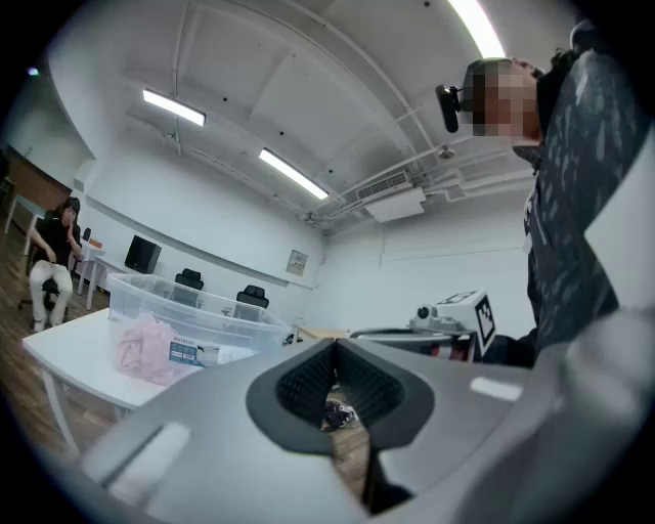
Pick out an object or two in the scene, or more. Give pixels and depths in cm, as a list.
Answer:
- basket (220,322): 38.8 cm

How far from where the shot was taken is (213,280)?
98.48 inches

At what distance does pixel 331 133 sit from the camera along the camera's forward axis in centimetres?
188.1

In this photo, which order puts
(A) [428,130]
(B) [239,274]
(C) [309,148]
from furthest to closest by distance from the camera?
(B) [239,274], (C) [309,148], (A) [428,130]

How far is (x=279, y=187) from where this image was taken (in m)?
2.928

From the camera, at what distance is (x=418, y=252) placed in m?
2.218

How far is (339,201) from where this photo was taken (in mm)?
2908

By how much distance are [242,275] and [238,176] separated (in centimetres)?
202.0

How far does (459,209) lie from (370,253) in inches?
66.08

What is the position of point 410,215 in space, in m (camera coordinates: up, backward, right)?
(0.817, -2.529, 1.434)

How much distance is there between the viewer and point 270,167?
255.2 cm

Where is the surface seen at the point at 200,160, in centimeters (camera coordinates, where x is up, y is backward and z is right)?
(200.5, -219.1, -258.8)

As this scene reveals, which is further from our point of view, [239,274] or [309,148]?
[239,274]

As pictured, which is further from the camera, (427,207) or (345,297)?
(345,297)

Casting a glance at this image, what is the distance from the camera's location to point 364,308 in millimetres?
2545

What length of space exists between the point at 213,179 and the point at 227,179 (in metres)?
0.292

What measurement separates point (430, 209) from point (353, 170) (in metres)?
1.465

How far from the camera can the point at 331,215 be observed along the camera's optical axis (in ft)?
10.759
